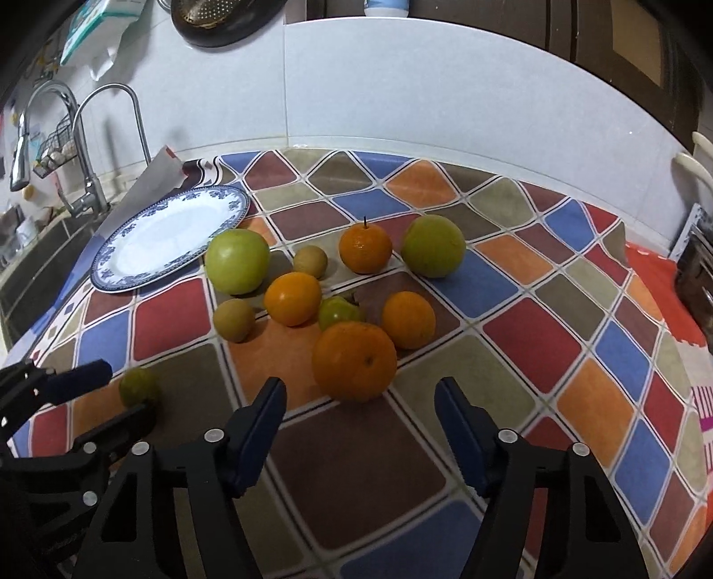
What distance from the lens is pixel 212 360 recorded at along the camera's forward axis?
15.5cm

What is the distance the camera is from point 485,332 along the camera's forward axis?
0.178 metres

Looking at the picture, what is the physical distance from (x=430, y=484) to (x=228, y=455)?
0.096 meters

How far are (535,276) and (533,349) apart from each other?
9.3 centimetres

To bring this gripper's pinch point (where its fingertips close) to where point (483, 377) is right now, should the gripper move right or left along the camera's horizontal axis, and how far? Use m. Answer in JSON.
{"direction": "right", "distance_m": 0.075}

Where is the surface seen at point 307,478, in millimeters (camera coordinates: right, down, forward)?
(-26, 83, 112)

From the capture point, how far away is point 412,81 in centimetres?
25.7

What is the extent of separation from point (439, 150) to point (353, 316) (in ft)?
0.958

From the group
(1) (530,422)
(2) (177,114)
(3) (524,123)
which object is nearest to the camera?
(1) (530,422)

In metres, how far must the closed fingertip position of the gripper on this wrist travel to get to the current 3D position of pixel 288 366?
0.051

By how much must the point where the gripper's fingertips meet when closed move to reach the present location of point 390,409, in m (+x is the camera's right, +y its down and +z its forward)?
(0.015, 0.019, 0.011)

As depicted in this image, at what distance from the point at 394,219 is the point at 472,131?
0.178 meters

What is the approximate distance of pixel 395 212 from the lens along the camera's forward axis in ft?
0.957

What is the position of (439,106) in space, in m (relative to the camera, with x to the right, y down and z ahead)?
(0.101, -0.257, 0.274)

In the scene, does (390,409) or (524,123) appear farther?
(524,123)

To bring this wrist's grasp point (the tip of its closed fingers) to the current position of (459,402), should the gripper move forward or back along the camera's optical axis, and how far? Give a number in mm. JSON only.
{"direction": "back", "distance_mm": 46}

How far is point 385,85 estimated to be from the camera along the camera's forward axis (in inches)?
10.57

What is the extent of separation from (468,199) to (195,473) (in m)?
0.366

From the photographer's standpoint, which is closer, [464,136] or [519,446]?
[519,446]

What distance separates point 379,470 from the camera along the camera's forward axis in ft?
0.384

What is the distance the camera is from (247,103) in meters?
0.308

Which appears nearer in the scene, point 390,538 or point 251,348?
point 390,538

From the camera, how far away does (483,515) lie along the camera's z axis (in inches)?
3.80

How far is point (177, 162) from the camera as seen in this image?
1.152 feet

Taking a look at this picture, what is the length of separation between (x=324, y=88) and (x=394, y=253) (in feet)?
0.868

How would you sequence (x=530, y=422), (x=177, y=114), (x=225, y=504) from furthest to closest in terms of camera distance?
(x=177, y=114) > (x=530, y=422) > (x=225, y=504)

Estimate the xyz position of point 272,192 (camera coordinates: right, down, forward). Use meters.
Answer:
(-0.117, -0.152, 0.330)
